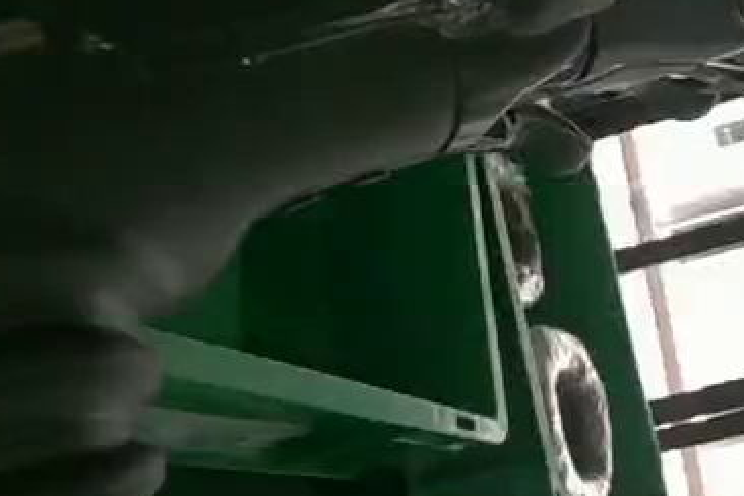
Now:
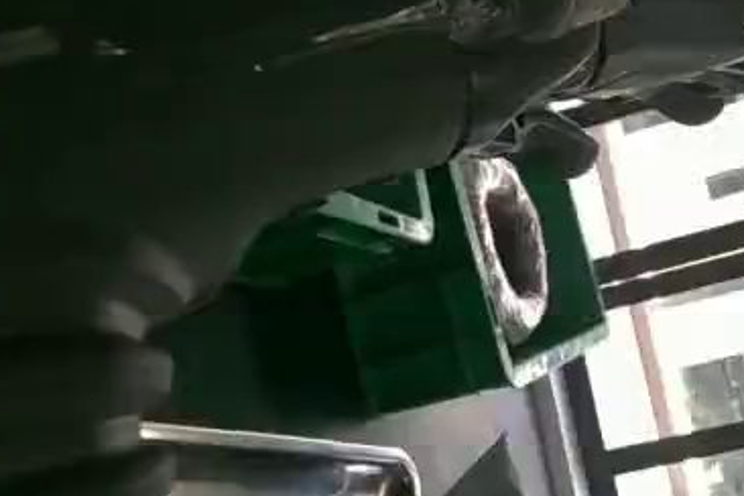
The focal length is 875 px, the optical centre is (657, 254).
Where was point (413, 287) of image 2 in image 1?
[481, 479]
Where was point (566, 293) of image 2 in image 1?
[629, 470]
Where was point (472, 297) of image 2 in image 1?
[540, 492]
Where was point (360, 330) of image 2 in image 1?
out of view
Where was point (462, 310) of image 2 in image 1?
out of view
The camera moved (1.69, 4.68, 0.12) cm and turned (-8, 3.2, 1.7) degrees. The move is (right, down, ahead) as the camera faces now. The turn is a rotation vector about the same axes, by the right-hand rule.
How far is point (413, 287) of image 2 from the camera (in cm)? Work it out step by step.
Match in image 1: (481, 479)
Lens distortion: small
Corrected for the turn = (481, 479) rotated by (8, -3.2, -1.7) degrees = (440, 360)
Parallax in y = 360 - 287 = 73 px
Pixels from centre = 360 - 254 = 106 px
Depth = (focal length · move down - pixels from centre · move ahead) / parallax = (875 · 4.68 - 106 · 0.12) / 73 = (4095 - 12.72) / 73 = 4082.28 / 73 = 55.9 cm
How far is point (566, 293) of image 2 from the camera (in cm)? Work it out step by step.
Match in image 1: (629, 470)
Lens distortion: small
Corrected for the turn = (629, 470) rotated by (8, -3.2, -1.7) degrees = (586, 346)
Parallax in y = 346 - 293 = 53 px
Pixels from centre = 346 - 254 = 92 px
Depth = (focal length · move down - pixels from centre · move ahead) / parallax = (875 · 4.68 - 92 · 0.12) / 53 = (4095 - 11.04) / 53 = 4083.96 / 53 = 77.1 cm
